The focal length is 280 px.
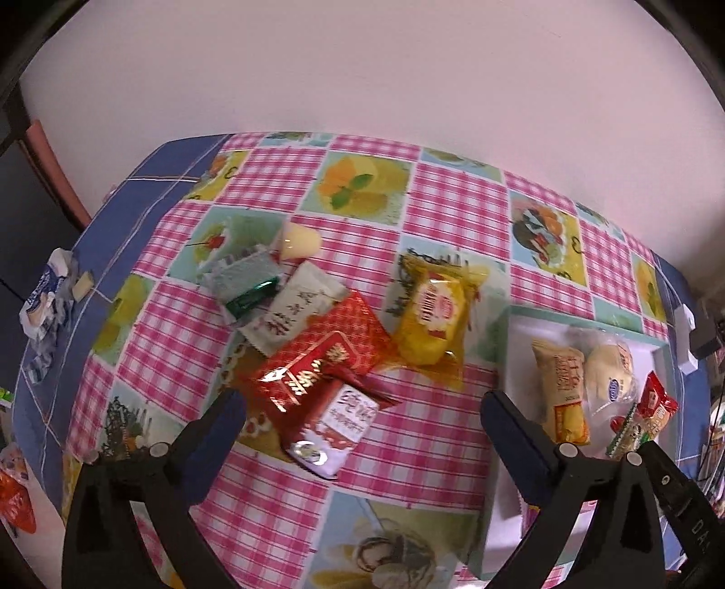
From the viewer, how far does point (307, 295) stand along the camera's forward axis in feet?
0.763

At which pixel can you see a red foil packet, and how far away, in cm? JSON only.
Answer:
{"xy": [326, 358], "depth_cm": 20.7}

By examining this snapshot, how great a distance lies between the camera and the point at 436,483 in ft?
0.592

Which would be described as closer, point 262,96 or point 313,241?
point 313,241

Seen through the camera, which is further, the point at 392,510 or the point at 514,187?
the point at 514,187

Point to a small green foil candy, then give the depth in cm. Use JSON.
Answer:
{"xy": [252, 297], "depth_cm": 22.8}

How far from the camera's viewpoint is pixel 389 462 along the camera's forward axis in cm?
18.9

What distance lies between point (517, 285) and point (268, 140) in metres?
0.409

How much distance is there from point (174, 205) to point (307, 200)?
0.212 metres

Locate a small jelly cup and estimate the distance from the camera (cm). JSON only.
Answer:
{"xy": [299, 243], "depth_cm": 25.0}

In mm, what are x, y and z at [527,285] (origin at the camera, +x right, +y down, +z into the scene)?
(177, -28, 260)

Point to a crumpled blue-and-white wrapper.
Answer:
(43, 295)

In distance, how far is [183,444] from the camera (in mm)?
66

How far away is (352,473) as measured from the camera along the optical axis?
185 mm

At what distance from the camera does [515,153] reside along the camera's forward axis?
0.304m

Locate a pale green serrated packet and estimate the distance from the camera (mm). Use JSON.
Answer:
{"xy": [240, 277], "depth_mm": 231}

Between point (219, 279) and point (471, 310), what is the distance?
0.766 feet

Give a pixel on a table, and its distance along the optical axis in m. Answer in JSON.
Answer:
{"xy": [290, 181], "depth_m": 0.326}

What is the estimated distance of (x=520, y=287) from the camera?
25.9 centimetres

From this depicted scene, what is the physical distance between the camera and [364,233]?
286mm

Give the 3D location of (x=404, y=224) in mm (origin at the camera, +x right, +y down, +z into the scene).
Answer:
(47, -95, 291)

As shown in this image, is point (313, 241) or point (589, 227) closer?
point (313, 241)

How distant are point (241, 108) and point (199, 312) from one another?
0.376 meters
